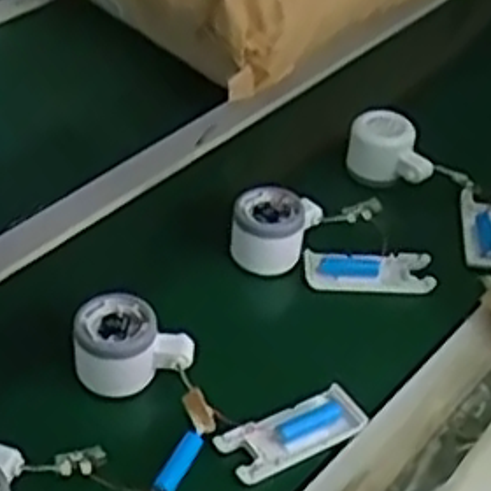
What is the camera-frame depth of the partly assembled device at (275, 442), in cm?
67.5
